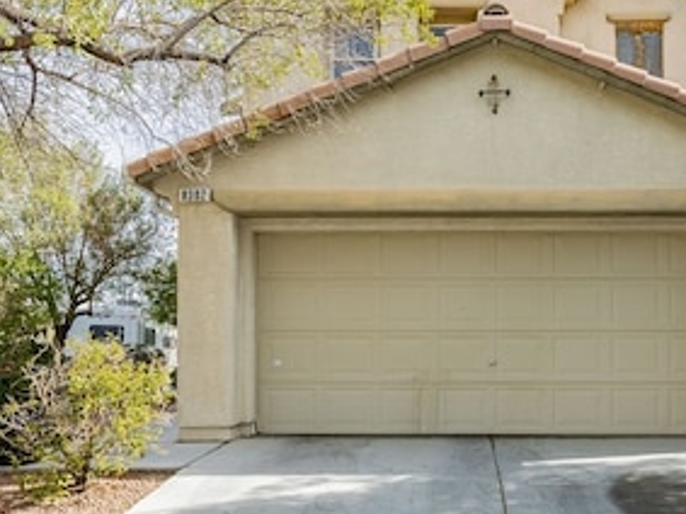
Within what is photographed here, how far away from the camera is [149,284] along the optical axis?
1449 centimetres

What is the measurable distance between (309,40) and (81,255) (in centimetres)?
624

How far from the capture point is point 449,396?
1028 centimetres

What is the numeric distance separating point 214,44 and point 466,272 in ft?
12.5

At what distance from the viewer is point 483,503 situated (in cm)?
733

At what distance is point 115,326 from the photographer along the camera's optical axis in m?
21.0

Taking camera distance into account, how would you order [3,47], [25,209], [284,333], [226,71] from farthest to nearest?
[25,209]
[284,333]
[226,71]
[3,47]

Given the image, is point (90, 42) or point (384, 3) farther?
point (384, 3)

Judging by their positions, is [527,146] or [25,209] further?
[25,209]

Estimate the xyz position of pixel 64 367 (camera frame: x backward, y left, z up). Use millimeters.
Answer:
(-8572, 2492, -1006)

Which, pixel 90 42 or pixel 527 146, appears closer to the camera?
pixel 90 42

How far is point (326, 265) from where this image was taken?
10556mm

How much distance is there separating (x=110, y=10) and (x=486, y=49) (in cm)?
392

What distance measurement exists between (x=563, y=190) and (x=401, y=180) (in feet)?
5.82

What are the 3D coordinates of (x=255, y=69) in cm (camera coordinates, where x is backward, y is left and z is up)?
(-903, 84, 189)

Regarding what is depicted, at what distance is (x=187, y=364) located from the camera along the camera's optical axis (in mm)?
10154

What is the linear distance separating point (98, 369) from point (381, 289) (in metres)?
3.41

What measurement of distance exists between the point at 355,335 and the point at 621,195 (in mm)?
3519

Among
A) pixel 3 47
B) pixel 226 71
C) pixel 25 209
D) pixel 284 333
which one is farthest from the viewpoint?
pixel 25 209

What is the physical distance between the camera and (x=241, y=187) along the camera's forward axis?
9.90 m

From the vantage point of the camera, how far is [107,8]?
7.35 metres

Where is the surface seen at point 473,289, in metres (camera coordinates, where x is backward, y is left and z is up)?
(-10.25, -1.56, -0.39)

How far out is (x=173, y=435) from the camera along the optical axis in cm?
1086
